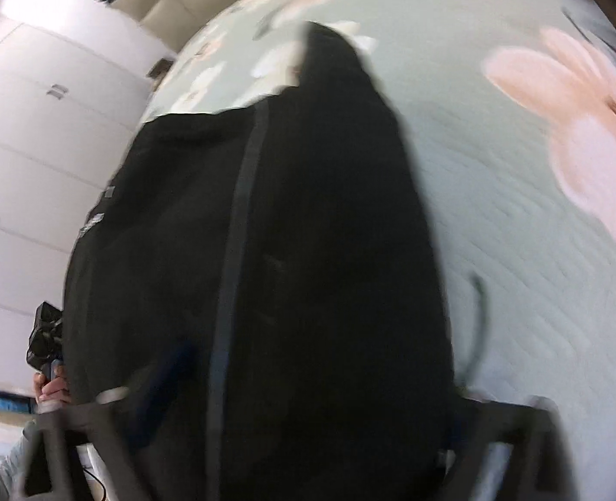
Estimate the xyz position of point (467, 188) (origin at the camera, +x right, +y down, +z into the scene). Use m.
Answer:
(0.107, -0.043, 0.155)

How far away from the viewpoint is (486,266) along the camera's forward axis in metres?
0.134

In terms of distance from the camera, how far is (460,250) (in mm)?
147

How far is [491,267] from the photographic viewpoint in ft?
0.434

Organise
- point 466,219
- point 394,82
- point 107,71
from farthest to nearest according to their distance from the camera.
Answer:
point 107,71
point 394,82
point 466,219

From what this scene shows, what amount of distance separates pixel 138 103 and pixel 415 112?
1.987m

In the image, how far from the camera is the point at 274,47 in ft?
1.375

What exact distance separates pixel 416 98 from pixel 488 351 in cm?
21.0

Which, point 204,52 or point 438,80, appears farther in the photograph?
point 204,52

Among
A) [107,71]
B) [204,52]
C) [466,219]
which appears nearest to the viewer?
[466,219]

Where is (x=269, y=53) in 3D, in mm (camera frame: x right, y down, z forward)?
(-69, -390, 421)

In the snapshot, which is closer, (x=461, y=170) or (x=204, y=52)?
(x=461, y=170)

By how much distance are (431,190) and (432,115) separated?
2.95 inches

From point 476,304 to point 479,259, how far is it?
27 millimetres

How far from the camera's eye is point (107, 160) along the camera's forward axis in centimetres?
124.8

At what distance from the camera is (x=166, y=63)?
136.9 centimetres

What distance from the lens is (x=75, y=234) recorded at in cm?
107.6

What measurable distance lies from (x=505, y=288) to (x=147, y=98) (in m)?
2.157

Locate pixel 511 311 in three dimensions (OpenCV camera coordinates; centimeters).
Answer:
(11.7, 3.2, 11.7)

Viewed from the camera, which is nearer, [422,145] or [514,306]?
[514,306]

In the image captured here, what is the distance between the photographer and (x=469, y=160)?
15.9 cm

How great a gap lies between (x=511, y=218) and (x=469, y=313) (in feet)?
0.218

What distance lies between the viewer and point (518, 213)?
130 mm
